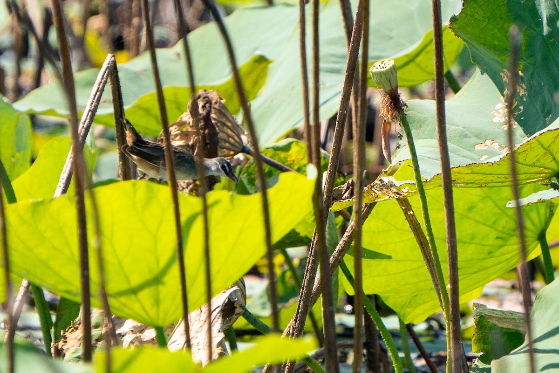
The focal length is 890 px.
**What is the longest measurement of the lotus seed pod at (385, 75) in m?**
0.05 metres

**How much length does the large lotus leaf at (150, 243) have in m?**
0.39 metres

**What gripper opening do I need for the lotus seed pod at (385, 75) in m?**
0.03 metres

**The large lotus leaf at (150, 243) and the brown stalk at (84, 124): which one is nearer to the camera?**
The large lotus leaf

